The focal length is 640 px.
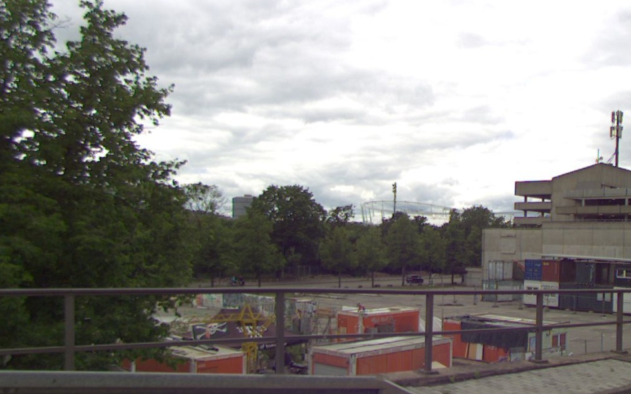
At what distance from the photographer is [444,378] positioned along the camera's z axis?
24323 millimetres

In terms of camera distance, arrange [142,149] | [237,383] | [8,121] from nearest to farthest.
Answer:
[8,121], [142,149], [237,383]

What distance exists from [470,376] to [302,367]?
29.9ft

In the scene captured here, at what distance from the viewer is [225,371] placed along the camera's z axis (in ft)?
84.3

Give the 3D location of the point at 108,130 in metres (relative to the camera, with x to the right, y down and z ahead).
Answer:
(-4.98, -1.51, 16.88)

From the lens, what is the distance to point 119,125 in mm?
17996

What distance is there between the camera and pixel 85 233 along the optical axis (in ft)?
50.6

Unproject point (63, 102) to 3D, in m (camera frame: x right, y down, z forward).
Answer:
(-6.72, -2.41, 18.94)

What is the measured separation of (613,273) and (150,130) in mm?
69583

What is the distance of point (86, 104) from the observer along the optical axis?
701 inches

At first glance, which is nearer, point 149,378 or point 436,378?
point 436,378

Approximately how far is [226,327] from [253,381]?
2.57 meters

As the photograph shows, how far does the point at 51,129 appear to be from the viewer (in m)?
17.2

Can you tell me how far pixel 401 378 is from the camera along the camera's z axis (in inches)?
964

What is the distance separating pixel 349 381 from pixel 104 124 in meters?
12.2

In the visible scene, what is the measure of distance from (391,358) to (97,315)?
1098cm

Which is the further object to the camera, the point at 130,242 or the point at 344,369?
the point at 344,369

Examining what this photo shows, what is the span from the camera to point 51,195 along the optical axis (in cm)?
1864

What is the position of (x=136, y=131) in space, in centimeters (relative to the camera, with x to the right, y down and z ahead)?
(-487, -169, 1903)

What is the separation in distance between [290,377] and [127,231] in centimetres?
1931

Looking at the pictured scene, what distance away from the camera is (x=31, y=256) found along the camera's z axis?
617 inches

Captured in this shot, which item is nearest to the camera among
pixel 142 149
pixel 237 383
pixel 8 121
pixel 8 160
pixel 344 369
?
pixel 8 121

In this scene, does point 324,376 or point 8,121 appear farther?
point 324,376
